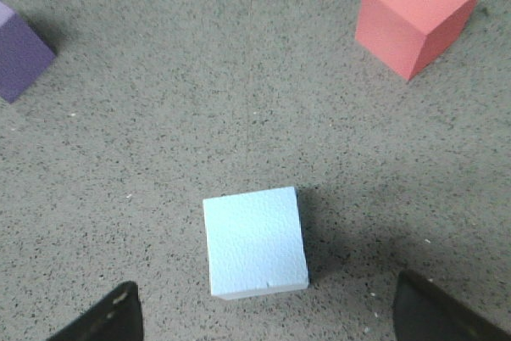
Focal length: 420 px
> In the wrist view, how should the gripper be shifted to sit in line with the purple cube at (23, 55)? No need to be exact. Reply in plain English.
To center the purple cube at (23, 55) on the tool axis, the gripper moves 210 mm left and 55 mm up.
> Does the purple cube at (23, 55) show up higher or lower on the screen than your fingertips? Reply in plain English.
The purple cube at (23, 55) is higher in the frame.
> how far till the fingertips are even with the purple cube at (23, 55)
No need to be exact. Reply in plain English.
To be level with the purple cube at (23, 55), the gripper must still advance 276 mm.
